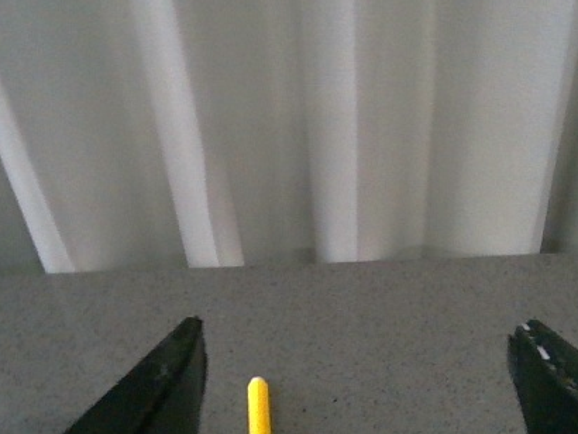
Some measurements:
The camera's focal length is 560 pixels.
Prompt: Forward distance along the gripper's pointing direction, fingertips to the yellow marker? Measure in inches. Use a full sentence.
Response: Along where the gripper points, the separation between its tips and the yellow marker is 9.4 inches.

Prompt: Horizontal and vertical move so the jaws point at the yellow marker? Measure in inches. Use a full sentence.
Response: Centering the claw on the yellow marker means moving it 1.8 inches left and 11.1 inches down.

